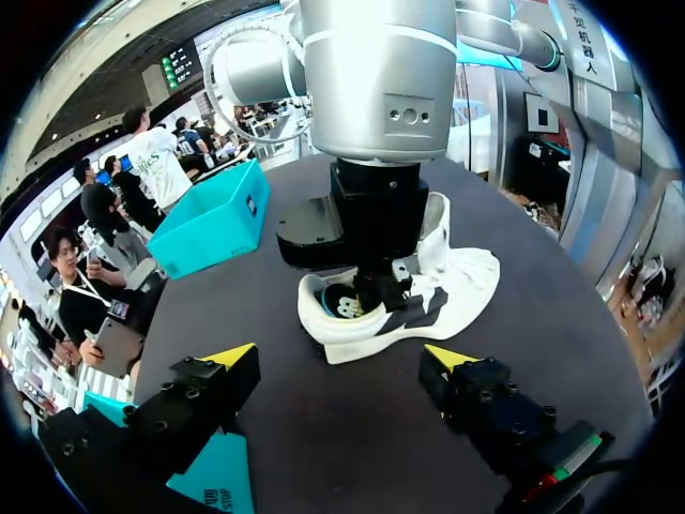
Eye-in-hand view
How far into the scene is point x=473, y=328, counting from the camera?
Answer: 10.6 inches
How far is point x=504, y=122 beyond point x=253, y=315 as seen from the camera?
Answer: 31.6 inches
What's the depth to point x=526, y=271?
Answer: 11.8 inches
